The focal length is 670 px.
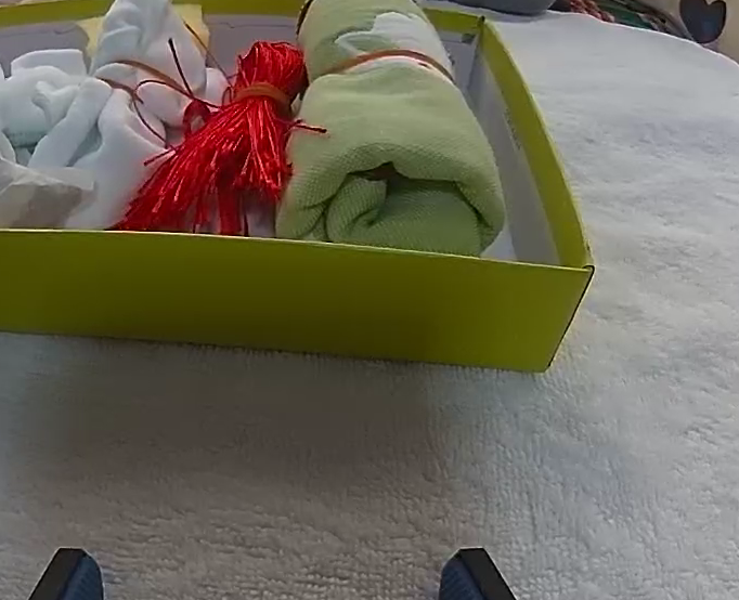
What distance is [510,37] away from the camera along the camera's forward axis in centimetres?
32.0

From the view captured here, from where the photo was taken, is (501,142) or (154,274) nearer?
(154,274)

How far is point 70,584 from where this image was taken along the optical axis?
0.299ft

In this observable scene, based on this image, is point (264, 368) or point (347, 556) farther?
point (264, 368)

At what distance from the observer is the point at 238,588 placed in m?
0.113

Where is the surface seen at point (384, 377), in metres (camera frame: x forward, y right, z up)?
(0.152, 0.003, -0.018)

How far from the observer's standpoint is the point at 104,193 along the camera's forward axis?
158 mm

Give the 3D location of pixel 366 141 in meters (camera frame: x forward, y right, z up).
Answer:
(0.140, 0.000, 0.034)

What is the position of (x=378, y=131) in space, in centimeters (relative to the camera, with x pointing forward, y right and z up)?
(14.2, 0.3, 3.7)

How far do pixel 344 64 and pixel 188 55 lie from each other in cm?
4.9

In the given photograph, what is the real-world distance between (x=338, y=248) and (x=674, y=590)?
0.325 ft

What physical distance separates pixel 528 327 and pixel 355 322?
0.126 feet

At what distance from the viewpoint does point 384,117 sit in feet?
0.479

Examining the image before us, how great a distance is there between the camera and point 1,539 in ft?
0.367

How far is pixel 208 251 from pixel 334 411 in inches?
1.73

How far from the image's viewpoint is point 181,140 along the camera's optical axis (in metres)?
0.178

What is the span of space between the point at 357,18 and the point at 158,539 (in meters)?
0.151

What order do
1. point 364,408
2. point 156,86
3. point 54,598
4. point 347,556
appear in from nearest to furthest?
point 54,598 < point 347,556 < point 364,408 < point 156,86

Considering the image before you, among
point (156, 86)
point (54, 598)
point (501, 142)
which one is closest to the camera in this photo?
point (54, 598)

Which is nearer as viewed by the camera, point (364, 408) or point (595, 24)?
point (364, 408)

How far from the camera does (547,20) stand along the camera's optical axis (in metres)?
0.361

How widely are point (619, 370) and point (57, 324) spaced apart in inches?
5.48

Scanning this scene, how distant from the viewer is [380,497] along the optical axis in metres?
0.130
